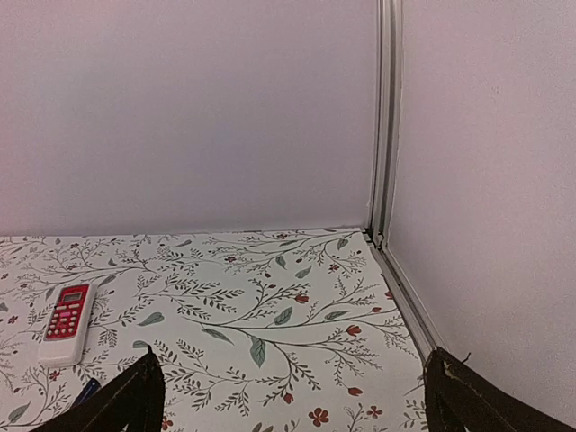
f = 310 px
**Question:** how far left-right is the remote control relative to the hand
**Answer:** 23.9 centimetres to the left, more or less.

**Question:** For the remote control, give the up-or-down offset from the gripper's boresight in the wrist image.
**Answer:** Move 14.0 centimetres down.

**Question:** How far must you still advance to be level with the remote control?
**Answer:** Looks like 9.4 centimetres.

